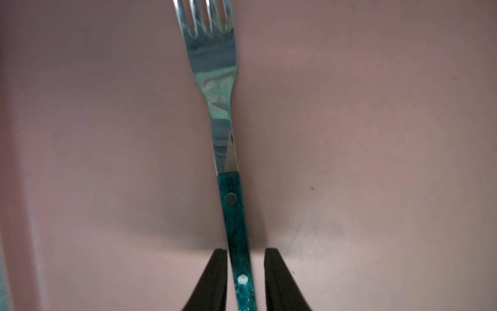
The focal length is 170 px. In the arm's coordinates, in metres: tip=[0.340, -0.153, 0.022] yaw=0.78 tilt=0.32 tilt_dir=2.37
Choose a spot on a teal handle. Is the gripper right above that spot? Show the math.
Teal handle: pixel (235, 223)
Spot straight below the gripper: (246, 249)
Offset right in the image ≈ -0.006 m
Offset up in the image ≈ 0.016 m
Image right, in the arm's axes = (cos(yaw), sin(yaw)) = (cos(0.78), sin(0.78)) = (0.711, 0.703)
Image up, in the arm's axes = (-sin(yaw), cos(yaw)) = (-0.703, 0.711)
Move = offset right × image right + offset up × image up = -0.006 × (0.711, 0.703) + 0.016 × (-0.703, 0.711) = (-0.016, 0.007) m
New position = tip + move = (0.340, -0.153) + (-0.016, 0.007) = (0.324, -0.146) m
Distance to move = √((-0.016)² + 0.007²) = 0.017 m
Lined up (within 0.02 m)? 0.017 < 0.02, so yes
